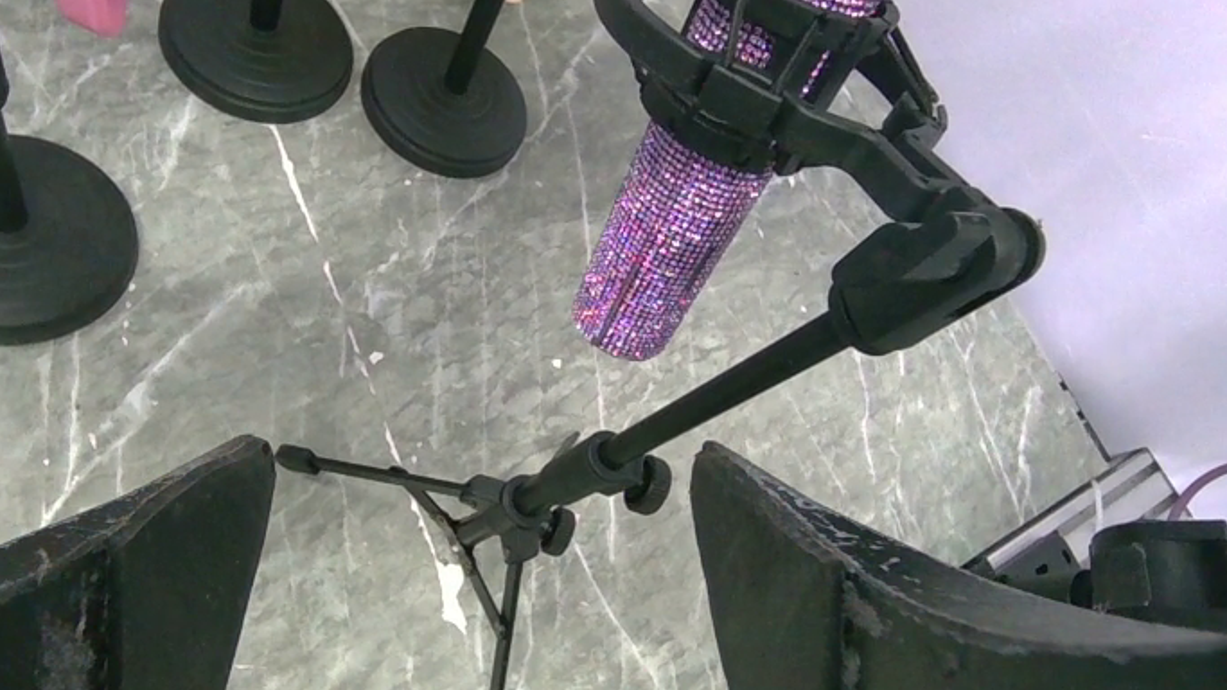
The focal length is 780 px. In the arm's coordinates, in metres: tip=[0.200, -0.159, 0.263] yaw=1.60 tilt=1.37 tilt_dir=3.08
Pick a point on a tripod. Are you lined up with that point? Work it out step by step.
Tripod: at (929, 266)
Where the gripper would land if lowered vertically: (272, 622)
Error right in the image ~ 0.069 m
Error up in the image ~ 0.030 m
Image right, in the arm's axes = (cos(yaw), sin(yaw)) = (cos(1.60), sin(1.60)) = (-0.029, 1.000)
Image up, in the arm's axes = (-sin(yaw), cos(yaw)) = (-1.000, -0.029)
Move = error right * image right + error up * image up = 0.069 * (-0.029, 1.000) + 0.030 * (-1.000, -0.029) = (-0.032, 0.068) m
Target = tip + move = (0.200, -0.159) + (-0.032, 0.068) = (0.168, -0.091) m
Length of the move = sqrt((-0.032)**2 + 0.068**2) = 0.075 m
Lined up (within 0.02 m)? 0.075 >= 0.02, so no
